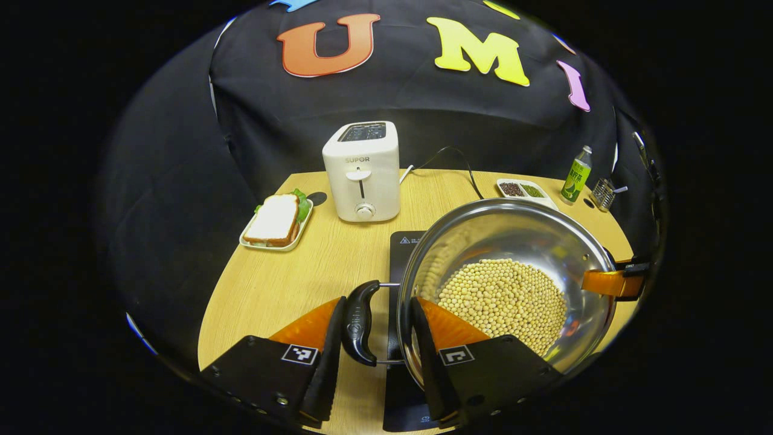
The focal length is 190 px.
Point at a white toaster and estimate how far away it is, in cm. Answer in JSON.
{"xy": [360, 156], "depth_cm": 25.2}
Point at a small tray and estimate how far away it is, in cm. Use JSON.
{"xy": [245, 243], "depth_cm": 29.6}
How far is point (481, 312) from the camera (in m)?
0.157
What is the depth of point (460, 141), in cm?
50.2
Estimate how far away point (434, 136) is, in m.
0.495
